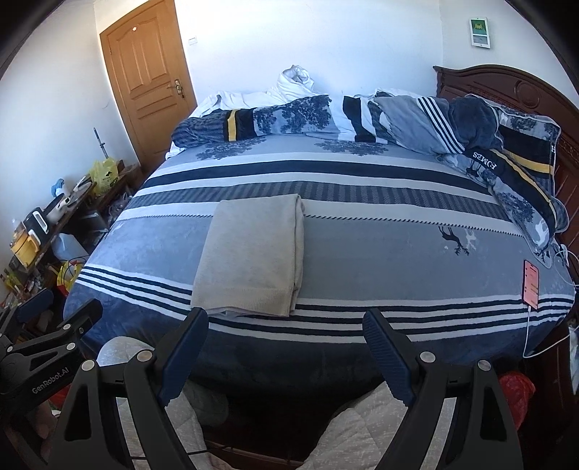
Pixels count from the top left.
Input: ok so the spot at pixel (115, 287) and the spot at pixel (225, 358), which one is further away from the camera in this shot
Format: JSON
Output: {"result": "spot at pixel (115, 287)"}
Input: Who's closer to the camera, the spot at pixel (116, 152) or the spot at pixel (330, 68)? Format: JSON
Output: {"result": "spot at pixel (330, 68)"}
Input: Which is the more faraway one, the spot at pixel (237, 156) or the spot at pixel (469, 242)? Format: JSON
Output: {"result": "spot at pixel (237, 156)"}
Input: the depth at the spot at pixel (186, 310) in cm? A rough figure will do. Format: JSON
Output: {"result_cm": 41}
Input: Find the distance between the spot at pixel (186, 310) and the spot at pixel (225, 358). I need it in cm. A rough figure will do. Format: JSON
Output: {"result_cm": 13}
